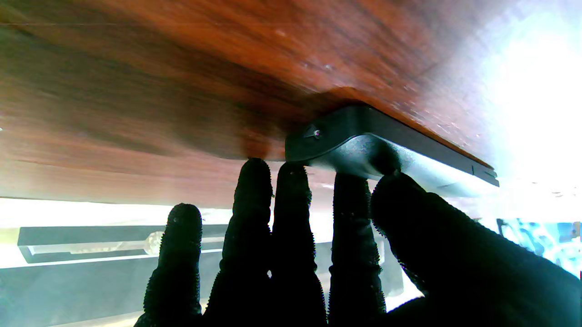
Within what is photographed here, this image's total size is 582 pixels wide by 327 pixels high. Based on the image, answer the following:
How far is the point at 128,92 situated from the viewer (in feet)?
0.229

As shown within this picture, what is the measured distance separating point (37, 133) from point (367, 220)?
0.471 feet

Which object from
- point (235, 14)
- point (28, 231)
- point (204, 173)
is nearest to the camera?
point (235, 14)

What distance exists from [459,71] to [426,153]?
0.108 feet

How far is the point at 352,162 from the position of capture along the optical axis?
3.33 inches

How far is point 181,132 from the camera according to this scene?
10.0cm

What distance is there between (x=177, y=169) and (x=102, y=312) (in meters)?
0.364

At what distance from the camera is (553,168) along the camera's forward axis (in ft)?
0.515

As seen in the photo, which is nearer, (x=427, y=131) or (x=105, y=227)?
(x=427, y=131)

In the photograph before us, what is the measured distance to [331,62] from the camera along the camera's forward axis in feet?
0.189

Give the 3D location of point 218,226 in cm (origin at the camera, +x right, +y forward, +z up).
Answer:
(-13.7, 49.7, -12.3)

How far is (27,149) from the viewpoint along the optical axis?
0.120m

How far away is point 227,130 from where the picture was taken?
0.097 metres

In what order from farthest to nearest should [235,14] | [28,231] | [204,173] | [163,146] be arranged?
1. [28,231]
2. [204,173]
3. [163,146]
4. [235,14]

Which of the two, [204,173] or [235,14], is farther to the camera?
[204,173]

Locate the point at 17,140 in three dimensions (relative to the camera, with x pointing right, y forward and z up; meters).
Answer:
(-0.120, 0.109, 0.011)

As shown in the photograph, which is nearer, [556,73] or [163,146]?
[556,73]

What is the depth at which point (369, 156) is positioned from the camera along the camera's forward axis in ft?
0.266

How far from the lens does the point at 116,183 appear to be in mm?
214

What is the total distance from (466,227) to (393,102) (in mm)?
38

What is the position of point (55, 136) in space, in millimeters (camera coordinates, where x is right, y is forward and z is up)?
(-98, 104, 12)
